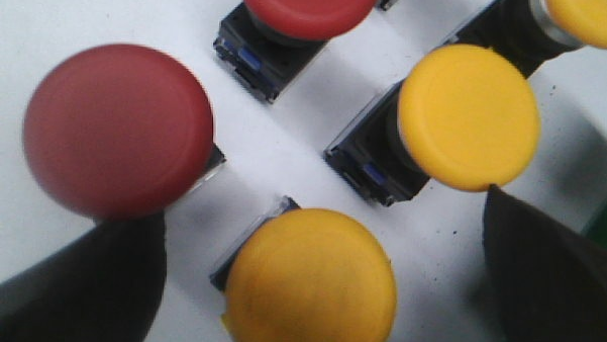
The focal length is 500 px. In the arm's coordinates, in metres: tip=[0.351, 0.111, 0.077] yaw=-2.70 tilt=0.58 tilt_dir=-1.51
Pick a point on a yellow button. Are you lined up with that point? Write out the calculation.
Yellow button: pixel (308, 293)
Spot straight below the gripper: (322, 262)
Error right in the image ≈ -0.005 m
Error up in the image ≈ -0.005 m
Image right, in the arm's axes = (cos(yaw), sin(yaw)) = (cos(-2.70), sin(-2.70)) = (-0.904, -0.427)
Image up, in the arm's axes = (-sin(yaw), cos(yaw)) = (0.427, -0.904)
Move = error right × image right + error up × image up = -0.005 × (-0.904, -0.427) + (-0.005) × (0.427, -0.904) = (0.002, 0.007) m
New position = tip + move = (0.351, 0.111) + (0.002, 0.007) = (0.353, 0.118) m
Distance to move = √(0.002² + 0.007²) = 0.007 m
Lined up (within 0.02 m)? 0.007 < 0.02, so yes
